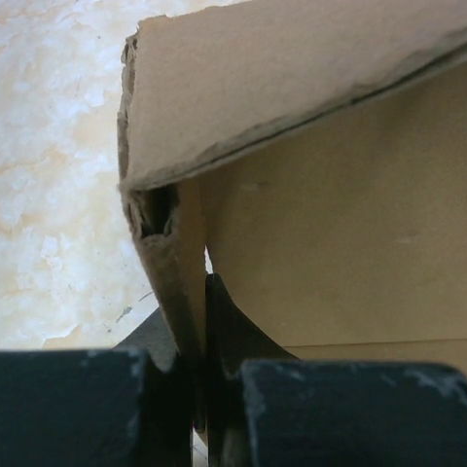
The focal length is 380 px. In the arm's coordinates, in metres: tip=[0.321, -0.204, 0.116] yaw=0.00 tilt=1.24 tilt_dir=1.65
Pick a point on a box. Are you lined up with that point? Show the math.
Box: pixel (315, 141)
Going straight down, the gripper lands at: (243, 318)
Gap right in the image ≈ 0.047 m
Gap up in the image ≈ 0.046 m
Image right, in the arm's axes = (cos(yaw), sin(yaw)) = (cos(0.00), sin(0.00)) = (1.000, 0.000)
Image up, in the arm's axes = (-sin(yaw), cos(yaw)) = (0.000, 1.000)
Move = gap right × image right + gap up × image up = 0.047 × (1.000, 0.000) + 0.046 × (0.000, 1.000) = (0.047, 0.046) m
Goal = tip + move = (0.321, -0.204) + (0.047, 0.046) = (0.368, -0.158) m
Distance to move = √(0.047² + 0.046²) = 0.066 m
Lined up (within 0.02 m)? 0.066 ≥ 0.02, so no
